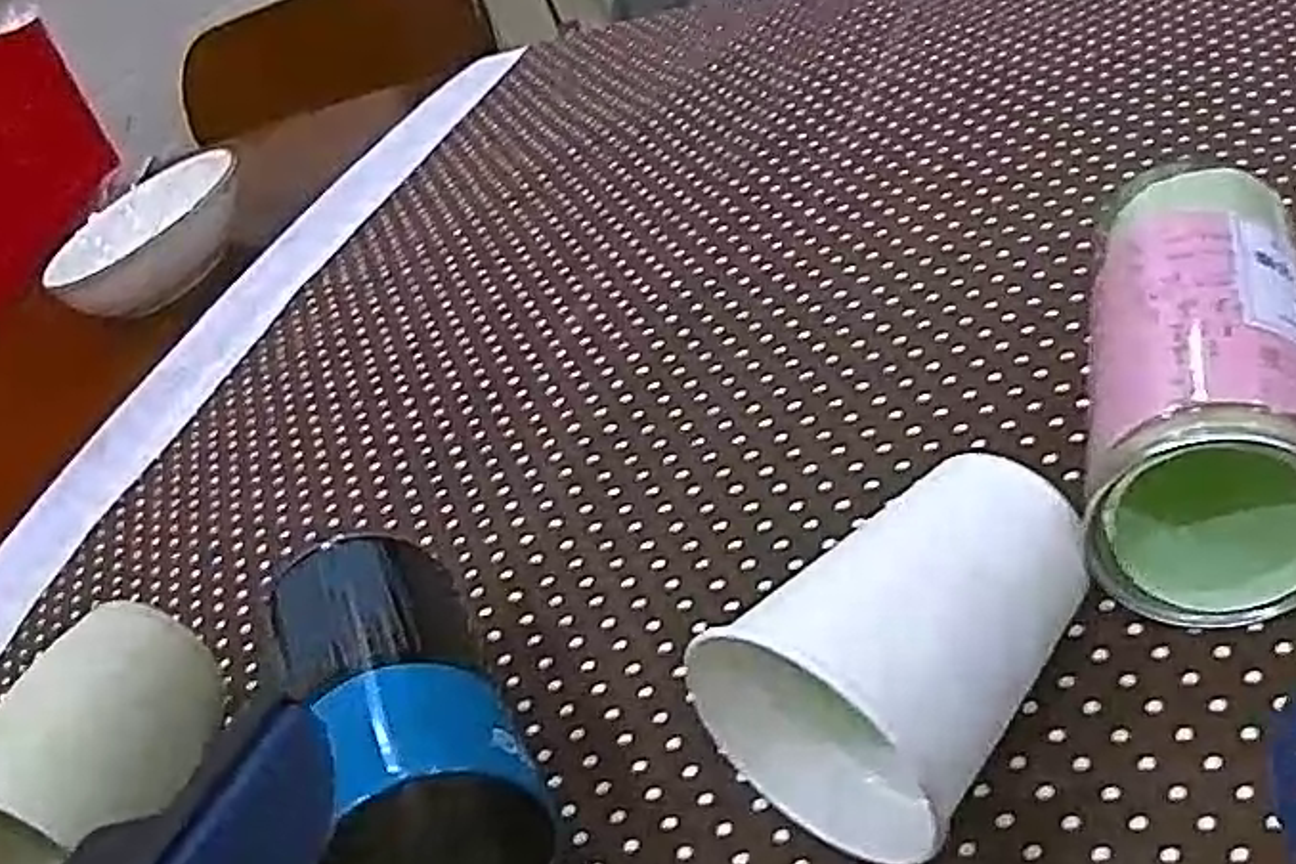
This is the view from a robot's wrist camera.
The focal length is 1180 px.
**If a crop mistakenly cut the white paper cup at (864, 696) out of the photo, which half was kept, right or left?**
Left

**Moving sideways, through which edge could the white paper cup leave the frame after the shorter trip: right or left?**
Right

